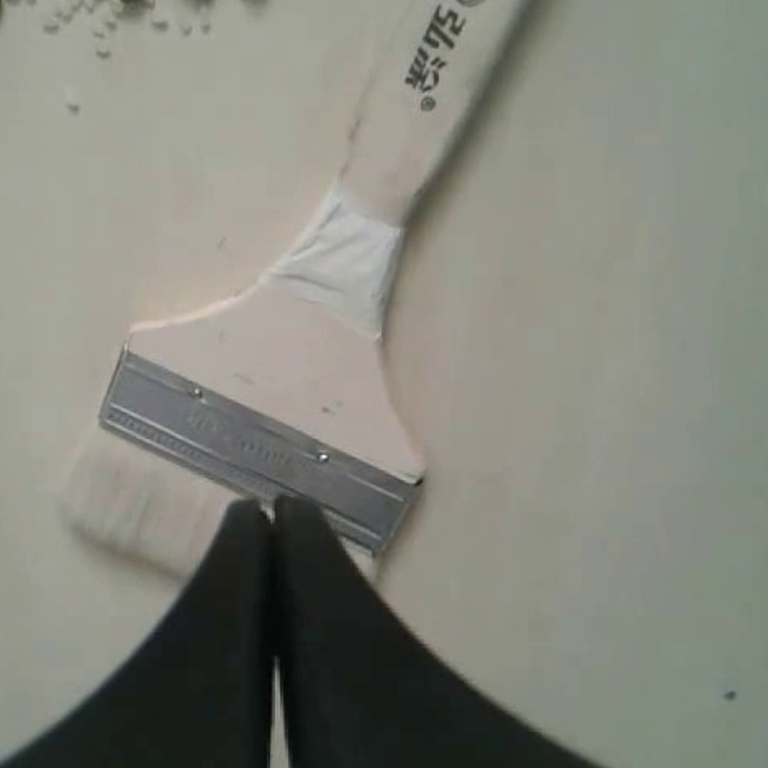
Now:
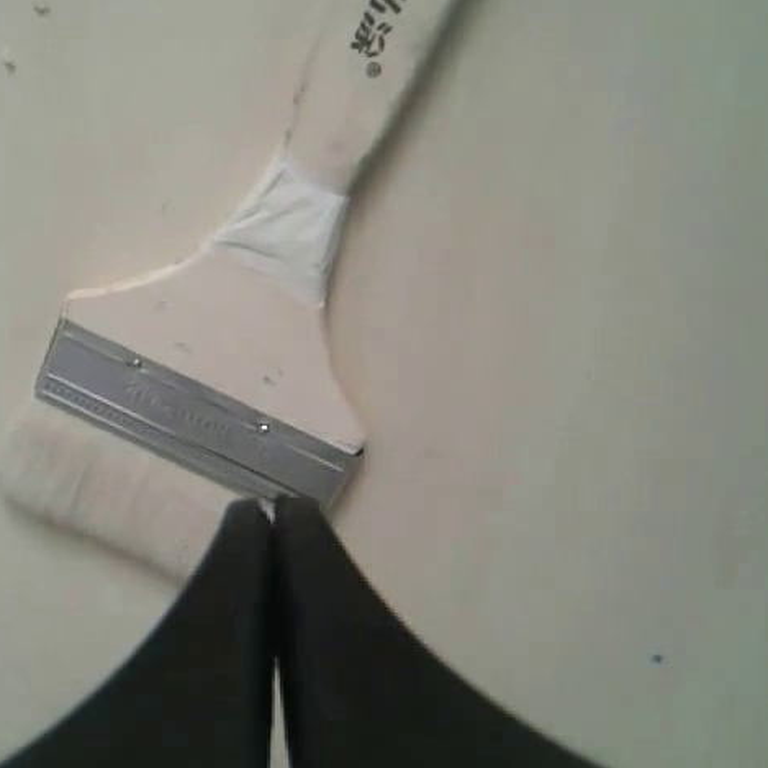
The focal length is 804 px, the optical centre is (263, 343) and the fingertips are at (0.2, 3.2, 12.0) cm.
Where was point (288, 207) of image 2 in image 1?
[345, 240]
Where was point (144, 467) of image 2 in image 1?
[206, 496]
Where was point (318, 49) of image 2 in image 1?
[372, 86]
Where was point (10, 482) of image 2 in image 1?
[75, 510]
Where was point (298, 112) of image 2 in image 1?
[354, 147]
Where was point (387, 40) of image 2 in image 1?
[441, 74]
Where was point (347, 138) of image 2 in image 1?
[403, 171]
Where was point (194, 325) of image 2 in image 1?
[253, 355]
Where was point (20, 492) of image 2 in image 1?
[85, 520]
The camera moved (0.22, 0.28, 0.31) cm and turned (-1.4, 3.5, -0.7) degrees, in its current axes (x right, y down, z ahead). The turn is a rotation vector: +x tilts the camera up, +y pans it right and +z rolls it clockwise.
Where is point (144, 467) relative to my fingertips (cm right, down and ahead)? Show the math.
Match in image 1: (206, 496)
Lens distortion: small, but the shift is too small to rely on once the turn is undone
Depth ~ 23.9 cm
Right of the camera = (x - centre x) * depth / focal length = (144 - 263) * 23.9 / 804 = -3.5 cm
Down from the camera = (y - centre y) * depth / focal length = (467 - 343) * 23.9 / 804 = 3.7 cm
From the fingertips = (right, down, depth) - fingertips = (-3.5, 3.7, 23.9) - (0.2, 3.2, 12.0) = (-3.7, 0.5, 11.9) cm
Between the fingers? no
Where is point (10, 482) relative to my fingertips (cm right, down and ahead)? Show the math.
Match in image 1: (75, 510)
Lens distortion: small, but the shift is too small to rely on once the turn is undone
Depth ~ 25.1 cm
Right of the camera = (x - centre x) * depth / focal length = (10 - 263) * 25.1 / 804 = -7.9 cm
Down from the camera = (y - centre y) * depth / focal length = (482 - 343) * 25.1 / 804 = 4.3 cm
From the fingertips = (right, down, depth) - fingertips = (-7.9, 4.3, 25.1) - (0.2, 3.2, 12.0) = (-8.1, 1.1, 13.1) cm
Between the fingers? no
